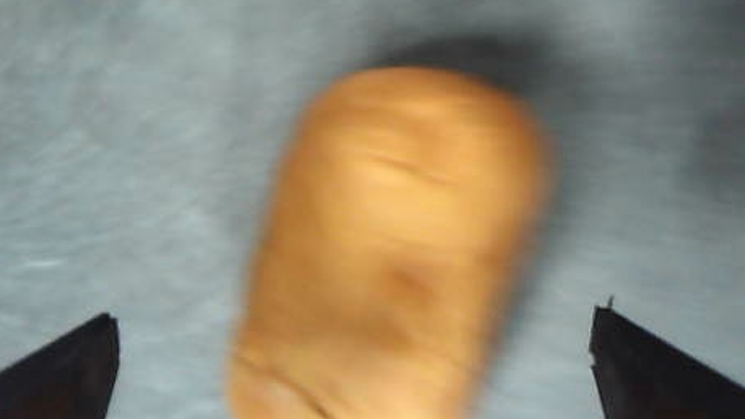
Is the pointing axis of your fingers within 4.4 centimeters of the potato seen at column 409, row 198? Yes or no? Yes.
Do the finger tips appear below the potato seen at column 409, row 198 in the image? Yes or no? Yes.
